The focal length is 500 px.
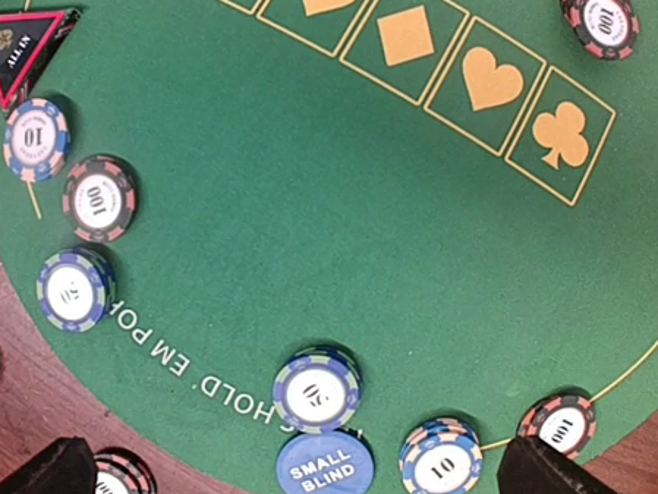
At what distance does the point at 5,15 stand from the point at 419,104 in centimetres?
22.4

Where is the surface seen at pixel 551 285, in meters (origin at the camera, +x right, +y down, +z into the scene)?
(0.109, 0.020, 0.228)

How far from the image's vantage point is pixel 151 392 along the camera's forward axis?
9.25 inches

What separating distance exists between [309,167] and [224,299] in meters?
0.073

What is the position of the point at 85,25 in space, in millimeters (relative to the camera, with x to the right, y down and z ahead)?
(-125, -114, 218)

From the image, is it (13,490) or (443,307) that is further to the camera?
(443,307)

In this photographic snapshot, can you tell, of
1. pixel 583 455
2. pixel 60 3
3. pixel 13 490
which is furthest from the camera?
pixel 583 455

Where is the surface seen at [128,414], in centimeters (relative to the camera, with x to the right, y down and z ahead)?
(-10.3, 8.9, 23.6)

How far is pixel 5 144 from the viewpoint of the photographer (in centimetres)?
21.4

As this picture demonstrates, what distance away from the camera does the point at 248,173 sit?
0.736ft

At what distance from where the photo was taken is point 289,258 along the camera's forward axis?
0.228m

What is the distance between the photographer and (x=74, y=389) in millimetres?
238

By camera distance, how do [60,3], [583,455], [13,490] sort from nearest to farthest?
[13,490], [60,3], [583,455]

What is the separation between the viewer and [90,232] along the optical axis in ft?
0.725

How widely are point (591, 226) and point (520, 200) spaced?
0.137 ft

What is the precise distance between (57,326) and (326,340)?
132mm

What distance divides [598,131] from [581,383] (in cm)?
12.9

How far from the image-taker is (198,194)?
8.88 inches

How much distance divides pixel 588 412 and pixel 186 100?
0.256 meters

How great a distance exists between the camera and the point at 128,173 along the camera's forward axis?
22.2 cm

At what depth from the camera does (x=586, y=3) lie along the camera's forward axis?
20.1 cm

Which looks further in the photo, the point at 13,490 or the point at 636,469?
the point at 636,469
